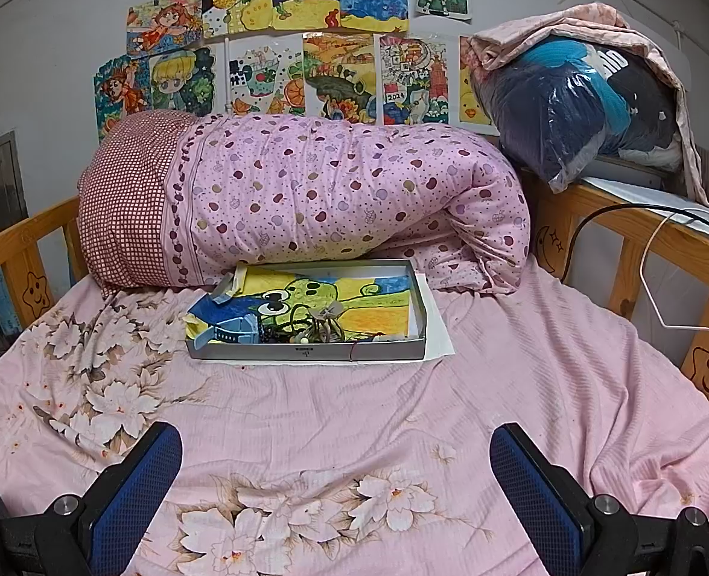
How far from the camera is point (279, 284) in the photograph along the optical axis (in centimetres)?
69.1

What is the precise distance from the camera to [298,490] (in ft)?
0.982

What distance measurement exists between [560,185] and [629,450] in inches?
18.20

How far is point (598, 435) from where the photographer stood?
31.2 cm

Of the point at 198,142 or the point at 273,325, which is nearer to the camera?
the point at 273,325

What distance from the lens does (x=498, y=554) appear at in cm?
22.7

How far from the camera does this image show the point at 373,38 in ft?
3.696

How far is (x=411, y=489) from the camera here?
302 millimetres

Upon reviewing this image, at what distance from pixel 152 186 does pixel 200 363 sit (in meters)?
0.383

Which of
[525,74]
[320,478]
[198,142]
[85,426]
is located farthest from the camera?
[198,142]

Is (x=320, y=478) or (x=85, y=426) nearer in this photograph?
(x=320, y=478)

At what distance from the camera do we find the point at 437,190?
0.603 m

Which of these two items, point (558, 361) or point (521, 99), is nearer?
point (558, 361)

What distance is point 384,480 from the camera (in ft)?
1.029

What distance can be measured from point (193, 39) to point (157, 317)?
41.82 inches

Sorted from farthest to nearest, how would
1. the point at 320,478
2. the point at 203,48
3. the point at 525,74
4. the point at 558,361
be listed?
the point at 203,48, the point at 525,74, the point at 558,361, the point at 320,478

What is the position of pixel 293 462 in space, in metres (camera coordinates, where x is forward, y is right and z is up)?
(0.340, -0.060, -0.174)

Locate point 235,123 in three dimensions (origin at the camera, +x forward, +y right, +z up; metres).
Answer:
(0.748, -0.262, 0.375)

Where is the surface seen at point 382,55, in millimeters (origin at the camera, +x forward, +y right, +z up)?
(1160, 110, 851)

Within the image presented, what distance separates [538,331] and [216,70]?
4.177 ft

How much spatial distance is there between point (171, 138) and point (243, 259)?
339mm

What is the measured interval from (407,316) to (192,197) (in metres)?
0.446

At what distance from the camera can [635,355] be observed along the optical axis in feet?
1.272
